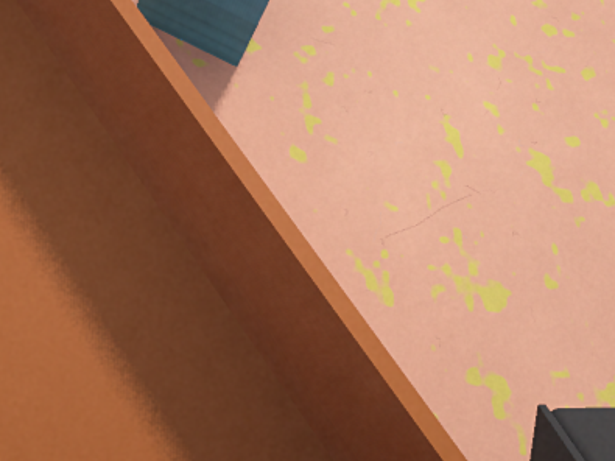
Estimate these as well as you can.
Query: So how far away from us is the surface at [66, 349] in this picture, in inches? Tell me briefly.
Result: The estimated depth of the surface at [66, 349] from the camera is 5.2 inches.
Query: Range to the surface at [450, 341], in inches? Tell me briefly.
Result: Along the camera's viewing axis, the surface at [450, 341] is 6.7 inches out.
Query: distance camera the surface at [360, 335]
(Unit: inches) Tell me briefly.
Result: The estimated depth of the surface at [360, 335] from the camera is 4.5 inches.
